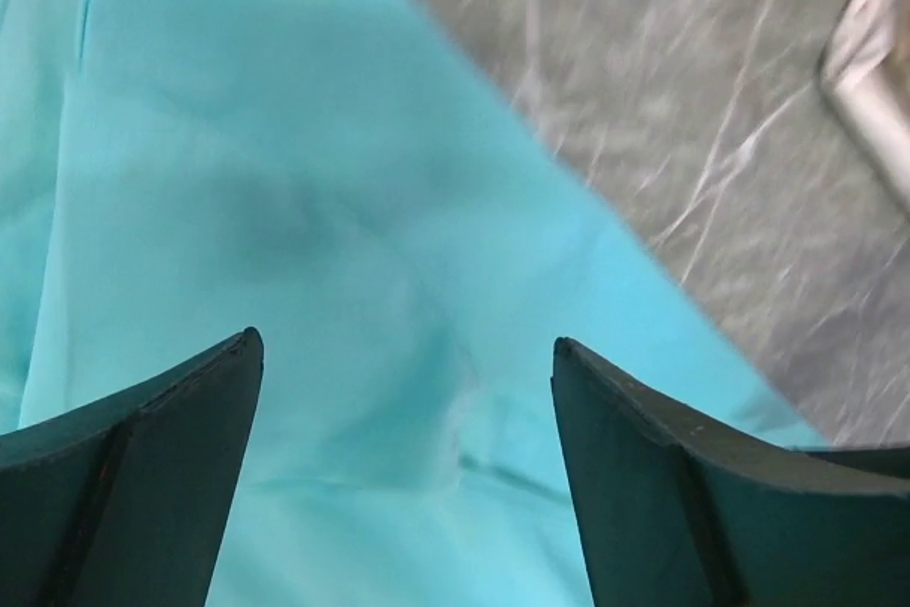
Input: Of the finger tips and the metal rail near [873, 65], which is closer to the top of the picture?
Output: The metal rail near [873, 65] is closer to the top edge than the finger tips.
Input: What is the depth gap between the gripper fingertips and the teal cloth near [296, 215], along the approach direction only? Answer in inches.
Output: 2.8 in along the approach axis.
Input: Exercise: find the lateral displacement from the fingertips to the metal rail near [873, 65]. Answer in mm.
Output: Probably 237 mm to the right.
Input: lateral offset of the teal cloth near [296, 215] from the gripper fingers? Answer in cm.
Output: Estimate: 4.3 cm to the left.
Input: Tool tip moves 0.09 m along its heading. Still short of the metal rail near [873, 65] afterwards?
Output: yes
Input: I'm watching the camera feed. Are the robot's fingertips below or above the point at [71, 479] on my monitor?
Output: The robot's fingertips appear above the point at [71, 479] in the picture.
